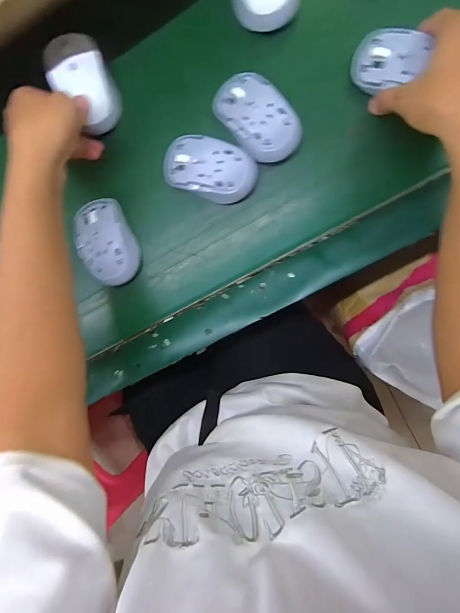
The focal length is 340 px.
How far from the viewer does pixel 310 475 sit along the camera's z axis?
0.32 metres

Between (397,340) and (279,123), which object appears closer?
(279,123)

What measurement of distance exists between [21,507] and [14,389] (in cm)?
10.2

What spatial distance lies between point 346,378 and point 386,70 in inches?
17.43

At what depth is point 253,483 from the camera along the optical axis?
12.61 inches

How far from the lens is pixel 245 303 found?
0.40 meters

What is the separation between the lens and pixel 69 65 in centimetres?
36.3

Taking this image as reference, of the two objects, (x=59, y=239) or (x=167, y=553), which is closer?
(x=167, y=553)

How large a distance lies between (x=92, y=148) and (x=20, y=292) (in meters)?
0.19

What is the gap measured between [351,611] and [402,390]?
0.46 metres

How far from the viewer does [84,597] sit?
0.689 ft

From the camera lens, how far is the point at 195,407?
51.5cm

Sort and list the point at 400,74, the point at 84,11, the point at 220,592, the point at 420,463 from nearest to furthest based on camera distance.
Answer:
the point at 220,592
the point at 420,463
the point at 400,74
the point at 84,11

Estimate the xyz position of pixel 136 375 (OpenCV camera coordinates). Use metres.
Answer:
(-0.117, 0.086, 0.427)

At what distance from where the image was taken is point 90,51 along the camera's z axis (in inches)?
14.41

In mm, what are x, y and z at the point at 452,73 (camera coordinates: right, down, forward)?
(178, -187, 272)

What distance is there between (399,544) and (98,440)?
122.6cm

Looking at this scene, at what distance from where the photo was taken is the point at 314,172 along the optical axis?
15.32 inches

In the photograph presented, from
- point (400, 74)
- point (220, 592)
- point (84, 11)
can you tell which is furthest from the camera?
point (84, 11)

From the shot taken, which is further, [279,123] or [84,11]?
[84,11]

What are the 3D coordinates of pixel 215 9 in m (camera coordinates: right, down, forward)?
(-0.017, -0.334, 0.381)

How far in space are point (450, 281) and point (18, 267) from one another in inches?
15.44

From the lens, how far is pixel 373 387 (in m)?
0.59
